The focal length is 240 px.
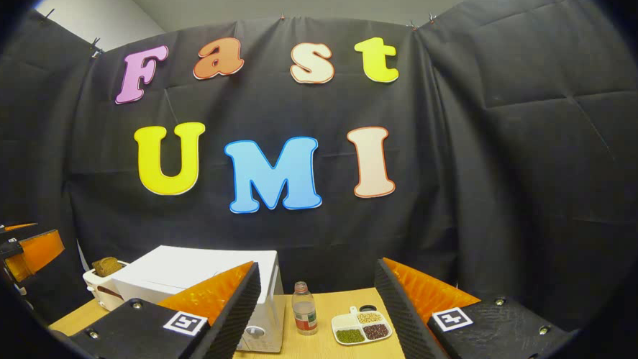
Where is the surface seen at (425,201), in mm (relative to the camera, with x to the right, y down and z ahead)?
(424, 101, 846)

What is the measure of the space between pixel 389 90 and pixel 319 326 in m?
1.019

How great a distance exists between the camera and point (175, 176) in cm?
76.3

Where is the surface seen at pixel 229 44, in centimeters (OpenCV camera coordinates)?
(-40.9, -69.2, 81.7)

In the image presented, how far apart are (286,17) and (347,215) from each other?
1091mm

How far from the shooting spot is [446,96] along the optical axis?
809 millimetres

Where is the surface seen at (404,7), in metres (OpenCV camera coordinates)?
(0.591, -1.302, 1.050)

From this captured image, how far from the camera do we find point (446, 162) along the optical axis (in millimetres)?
825

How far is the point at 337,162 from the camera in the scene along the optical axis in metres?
0.835

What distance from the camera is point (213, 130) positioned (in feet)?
2.603

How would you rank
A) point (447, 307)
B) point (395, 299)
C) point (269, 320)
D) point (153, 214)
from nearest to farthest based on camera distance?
1. point (447, 307)
2. point (395, 299)
3. point (269, 320)
4. point (153, 214)

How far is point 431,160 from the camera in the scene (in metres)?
0.857

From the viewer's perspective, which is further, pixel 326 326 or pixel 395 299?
pixel 326 326

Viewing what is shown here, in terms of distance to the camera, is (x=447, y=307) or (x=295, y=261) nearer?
(x=447, y=307)

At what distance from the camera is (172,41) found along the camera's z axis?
0.783m

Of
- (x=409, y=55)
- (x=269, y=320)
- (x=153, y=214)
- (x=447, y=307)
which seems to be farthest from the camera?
(x=409, y=55)

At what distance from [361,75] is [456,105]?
428 millimetres

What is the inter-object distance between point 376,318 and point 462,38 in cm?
123.1

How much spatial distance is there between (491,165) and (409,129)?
0.376 metres

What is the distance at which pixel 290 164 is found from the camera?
81.8 cm

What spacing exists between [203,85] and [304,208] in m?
0.702

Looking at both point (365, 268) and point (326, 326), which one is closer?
point (326, 326)

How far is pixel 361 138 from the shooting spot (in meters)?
0.848
